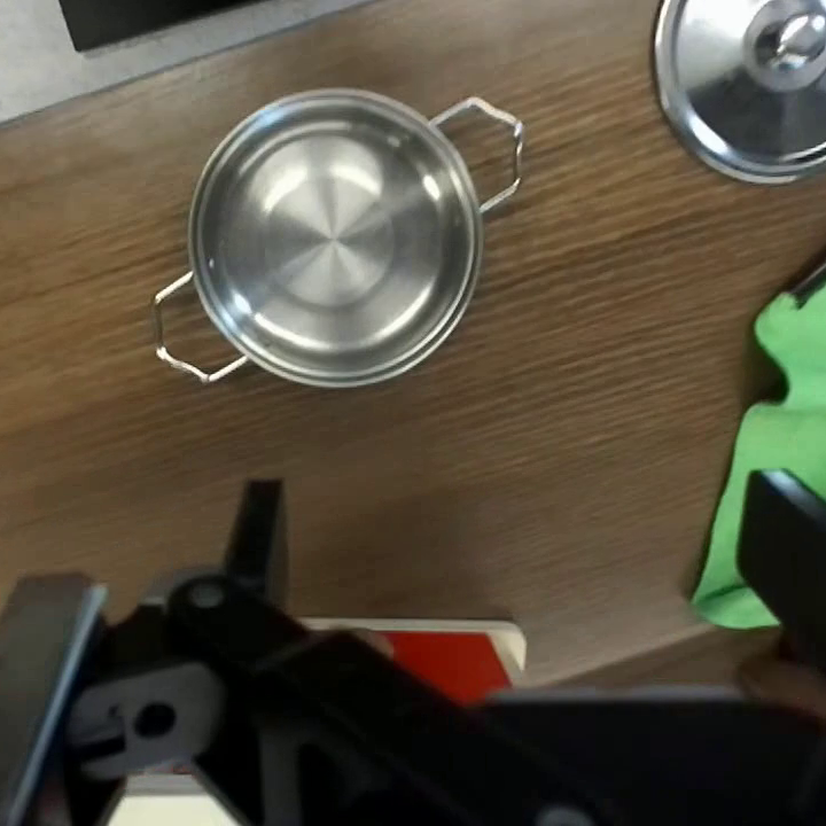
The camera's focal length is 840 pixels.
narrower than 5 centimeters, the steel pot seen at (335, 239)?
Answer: Nope.
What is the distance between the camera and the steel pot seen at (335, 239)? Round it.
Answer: It's roughly 31 centimeters from the lens.
